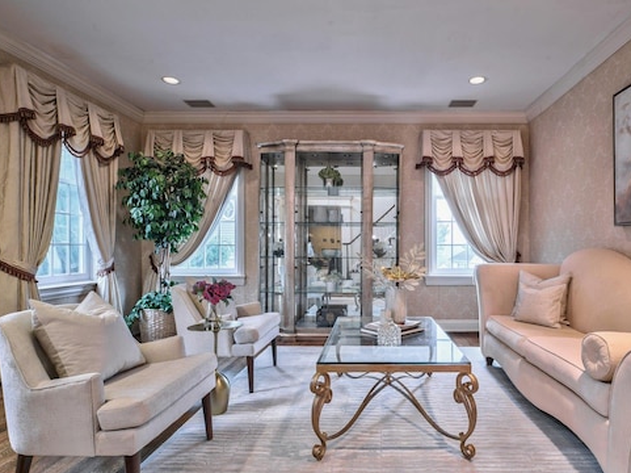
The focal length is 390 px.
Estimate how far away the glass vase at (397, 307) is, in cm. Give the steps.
Endpoints: (394, 284), (398, 324)
Real size ≈ 28.6 cm
Size in pixels = sqrt((398 - 394)^2 + (324 - 284)^2) = 40 px
Depth = focal length * real size / size in pixels = 390 * 28.6 / 40 = 278.9 cm
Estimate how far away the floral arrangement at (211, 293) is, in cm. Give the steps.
Endpoints: (191, 287), (235, 287)
Real size ≈ 28.7 cm
Size in pixels = 235 - 191 = 44 px
Depth = focal length * real size / size in pixels = 390 * 28.7 / 44 = 254.4 cm
